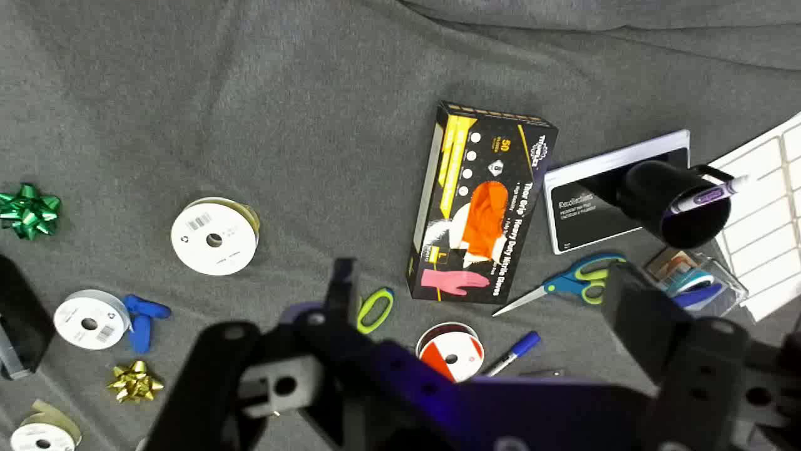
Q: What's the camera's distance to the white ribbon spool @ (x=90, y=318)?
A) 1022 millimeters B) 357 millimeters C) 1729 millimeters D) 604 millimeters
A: D
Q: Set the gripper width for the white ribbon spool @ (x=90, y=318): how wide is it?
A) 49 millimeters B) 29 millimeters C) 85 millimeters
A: C
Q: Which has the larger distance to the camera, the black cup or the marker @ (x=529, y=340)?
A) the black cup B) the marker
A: B
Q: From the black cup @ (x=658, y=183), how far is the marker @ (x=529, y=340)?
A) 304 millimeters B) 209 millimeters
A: A
